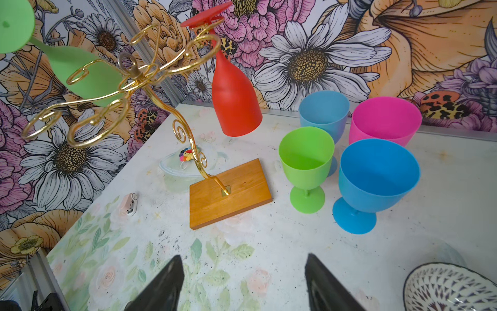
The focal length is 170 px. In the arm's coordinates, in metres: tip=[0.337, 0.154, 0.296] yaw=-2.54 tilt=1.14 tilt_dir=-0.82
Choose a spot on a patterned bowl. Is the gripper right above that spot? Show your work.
Patterned bowl: pixel (440, 286)
Spot straight below the gripper: (291, 293)
Gap right in the image: about 0.211 m
Gap up in the image: about 0.000 m
Image right, in the arm's axes = (cos(yaw), sin(yaw)) = (cos(-2.54), sin(-2.54)) = (-0.824, -0.566)
Image up, in the arm's axes = (-sin(yaw), cos(yaw)) = (0.566, -0.824)
Move = gap right * image right + gap up * image up = 0.211 * (-0.824, -0.566) + 0.000 * (0.566, -0.824) = (-0.174, -0.119) m
Goal = tip + move = (0.337, 0.154) + (-0.174, -0.119) = (0.163, 0.035) m
Distance to move = sqrt((-0.174)^2 + (-0.119)^2) = 0.211 m
Lined up (within 0.02 m)? 0.211 >= 0.02, so no
